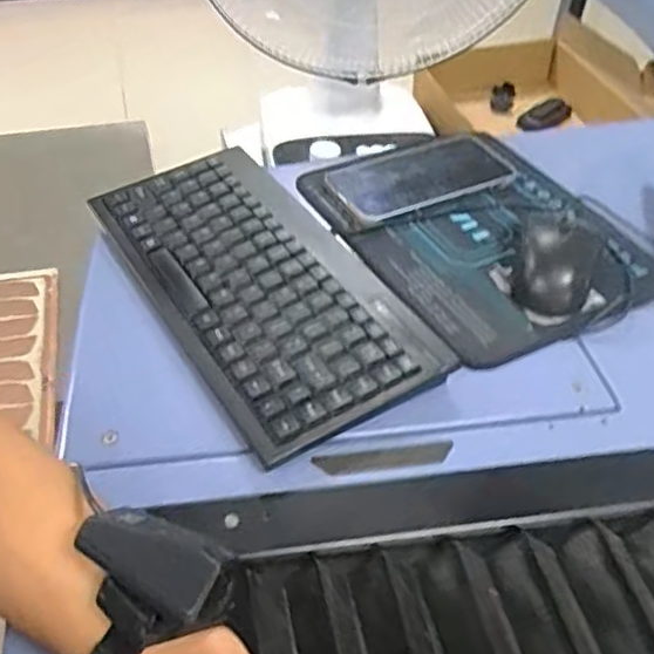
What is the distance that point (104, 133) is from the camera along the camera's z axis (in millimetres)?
1196

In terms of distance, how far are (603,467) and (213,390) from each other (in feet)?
0.79

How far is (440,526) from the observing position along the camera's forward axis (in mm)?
434

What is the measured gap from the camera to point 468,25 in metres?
0.97

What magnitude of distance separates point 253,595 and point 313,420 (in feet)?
0.34

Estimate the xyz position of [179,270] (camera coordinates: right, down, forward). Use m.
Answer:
(-0.109, -0.042, 0.537)

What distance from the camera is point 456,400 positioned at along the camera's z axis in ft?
1.62

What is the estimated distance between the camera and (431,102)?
1.32 meters

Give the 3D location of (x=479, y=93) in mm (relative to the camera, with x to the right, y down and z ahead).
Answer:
(271, -418, 1326)

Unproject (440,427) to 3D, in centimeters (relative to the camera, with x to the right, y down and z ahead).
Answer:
(7.0, 6.2, 47.8)

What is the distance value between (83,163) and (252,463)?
0.83 m

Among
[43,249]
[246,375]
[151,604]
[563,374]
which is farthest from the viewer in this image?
[43,249]

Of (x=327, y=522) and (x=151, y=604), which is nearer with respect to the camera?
(x=151, y=604)

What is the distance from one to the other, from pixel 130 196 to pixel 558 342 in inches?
13.68

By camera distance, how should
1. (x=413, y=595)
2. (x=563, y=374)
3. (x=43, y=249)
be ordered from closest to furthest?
1. (x=413, y=595)
2. (x=563, y=374)
3. (x=43, y=249)

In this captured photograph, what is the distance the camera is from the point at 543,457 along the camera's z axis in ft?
1.55

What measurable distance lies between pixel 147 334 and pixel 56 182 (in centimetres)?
69.8

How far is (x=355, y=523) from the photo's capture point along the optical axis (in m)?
0.43

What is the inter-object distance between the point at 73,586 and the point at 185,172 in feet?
1.21

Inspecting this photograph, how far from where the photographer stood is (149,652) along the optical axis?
311 millimetres

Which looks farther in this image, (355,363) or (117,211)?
(117,211)

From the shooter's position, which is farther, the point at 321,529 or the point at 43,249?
the point at 43,249

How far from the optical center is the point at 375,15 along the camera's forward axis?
0.97 m
